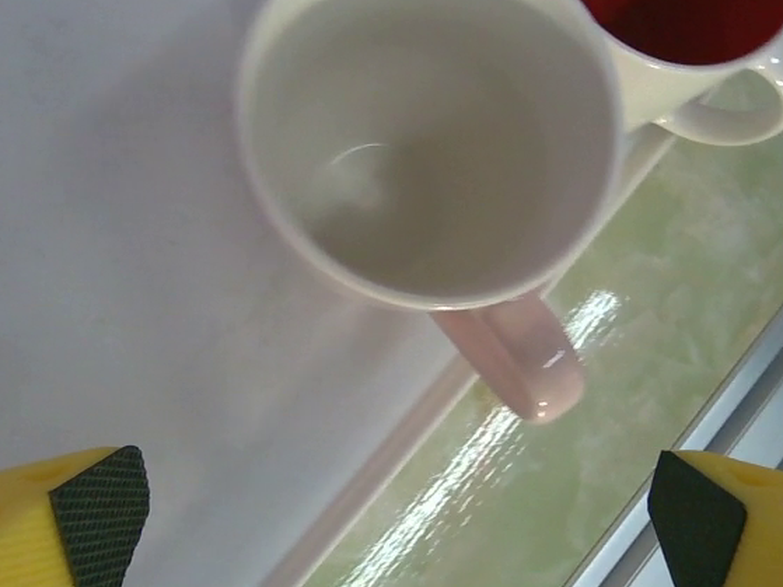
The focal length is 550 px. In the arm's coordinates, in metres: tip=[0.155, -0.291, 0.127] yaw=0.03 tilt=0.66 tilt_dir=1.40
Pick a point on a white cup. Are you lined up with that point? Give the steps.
White cup: pixel (432, 123)
Going straight down, the gripper lands at: (351, 390)
Gap right in the image ≈ 0.022 m
Gap up in the image ≈ 0.088 m
Image right, in the arm's axes = (cos(yaw), sin(yaw)) = (cos(0.03), sin(0.03)) = (1.000, 0.030)
Image up, in the arm's axes = (-sin(yaw), cos(yaw)) = (-0.030, 1.000)
Move = gap right × image right + gap up × image up = 0.022 × (1.000, 0.030) + 0.088 × (-0.030, 1.000) = (0.019, 0.089) m
Target = tip + move = (0.155, -0.291) + (0.019, 0.089) = (0.174, -0.202) m
Length of the move = √(0.019² + 0.089²) = 0.091 m
Lined up (within 0.02 m)? 0.091 ≥ 0.02, so no
